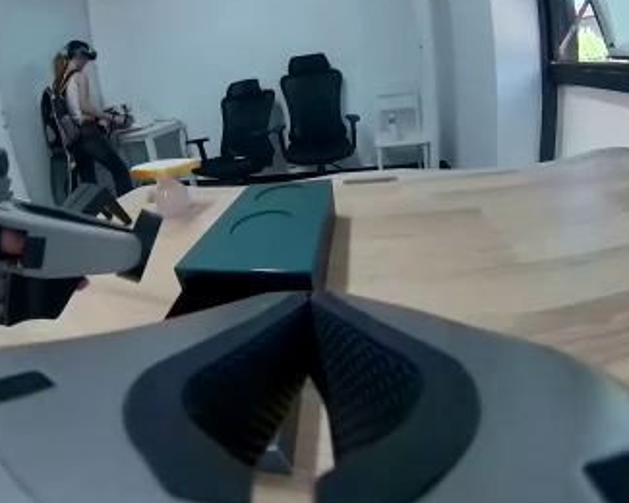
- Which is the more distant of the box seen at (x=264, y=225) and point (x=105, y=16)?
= point (x=105, y=16)
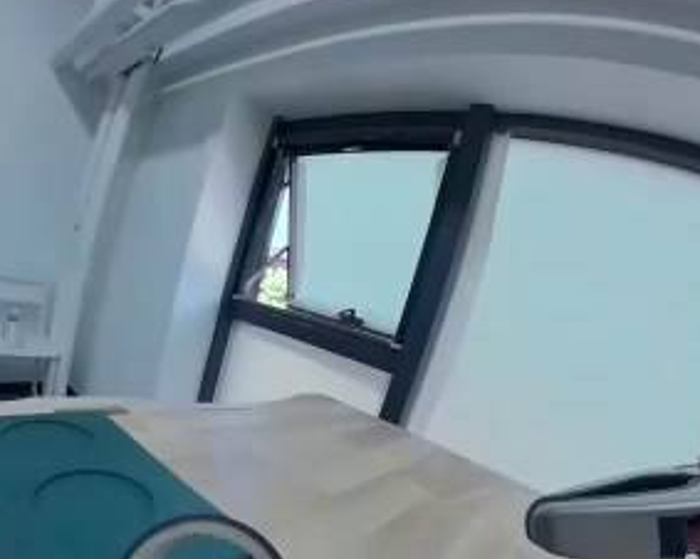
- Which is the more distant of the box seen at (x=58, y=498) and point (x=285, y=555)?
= point (x=285, y=555)
